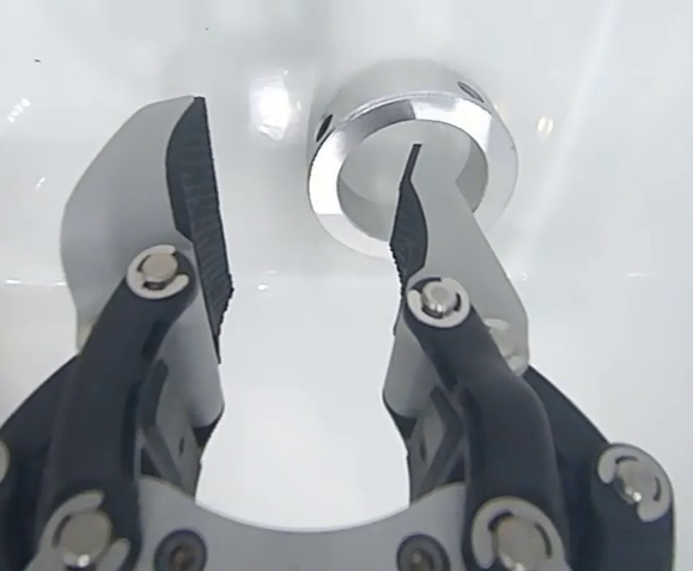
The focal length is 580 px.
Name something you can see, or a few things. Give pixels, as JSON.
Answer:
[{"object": "silver metal ring", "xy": [435, 95]}]

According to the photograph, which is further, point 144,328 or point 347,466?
point 347,466

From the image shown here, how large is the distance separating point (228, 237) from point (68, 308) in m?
0.057

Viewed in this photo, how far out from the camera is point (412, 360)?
3.57 inches

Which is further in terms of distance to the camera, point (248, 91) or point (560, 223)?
point (560, 223)

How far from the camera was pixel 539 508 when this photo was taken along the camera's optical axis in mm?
71

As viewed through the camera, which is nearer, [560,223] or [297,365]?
[560,223]

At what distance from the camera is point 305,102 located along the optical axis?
13.3 cm

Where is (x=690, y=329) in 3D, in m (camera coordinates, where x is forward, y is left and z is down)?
(0.211, -0.119, 0.015)

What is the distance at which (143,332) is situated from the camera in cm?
7.9

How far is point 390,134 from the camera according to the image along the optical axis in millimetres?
132

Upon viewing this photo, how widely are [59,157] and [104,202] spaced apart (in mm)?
59

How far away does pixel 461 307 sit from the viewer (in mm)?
93

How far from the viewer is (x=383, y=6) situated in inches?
4.66

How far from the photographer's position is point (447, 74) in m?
0.129

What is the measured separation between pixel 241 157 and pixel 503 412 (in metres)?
0.092

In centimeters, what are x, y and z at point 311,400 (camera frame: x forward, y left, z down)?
(21.9, 1.3, 4.1)

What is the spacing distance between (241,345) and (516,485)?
5.22 inches
